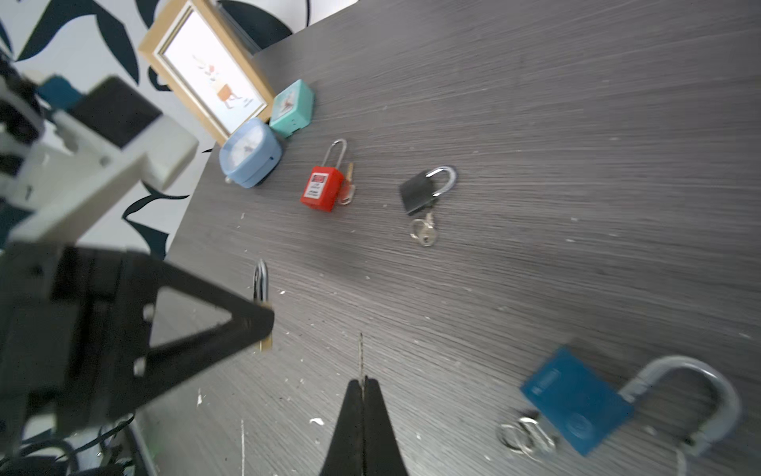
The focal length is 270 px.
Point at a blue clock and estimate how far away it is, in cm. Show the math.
Location: (251, 155)
Edges: (226, 178), (273, 131)
Span in pixels = sqrt((273 - 226)**2 + (178 - 131)**2) = 66 px
Real span ~ 9.6 cm
Distance = focal length * real span / span in pixels = 270 * 9.6 / 66 = 39.3 cm
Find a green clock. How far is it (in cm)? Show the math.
Location: (292, 105)
Edges: (270, 127), (314, 93)
Span in pixels = sqrt((314 - 270)**2 + (127 - 93)**2) = 56 px
Real span ~ 8.5 cm
Distance = focal length * real span / span in pixels = 270 * 8.5 / 56 = 41.0 cm
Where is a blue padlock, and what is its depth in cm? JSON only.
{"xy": [577, 400], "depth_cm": 14.1}
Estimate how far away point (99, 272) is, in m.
0.11
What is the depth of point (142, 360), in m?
0.12
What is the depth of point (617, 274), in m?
0.16
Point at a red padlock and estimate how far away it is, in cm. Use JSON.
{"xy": [323, 187], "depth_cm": 30.5}
